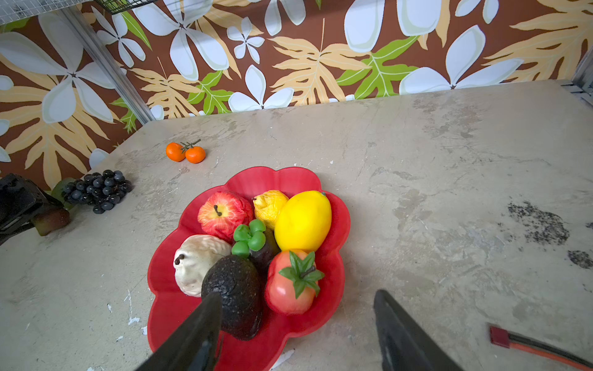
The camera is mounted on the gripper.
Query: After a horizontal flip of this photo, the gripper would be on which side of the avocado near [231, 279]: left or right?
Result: left
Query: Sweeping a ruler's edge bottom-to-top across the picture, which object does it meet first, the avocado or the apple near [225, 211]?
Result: the avocado
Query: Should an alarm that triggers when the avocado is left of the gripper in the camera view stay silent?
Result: no
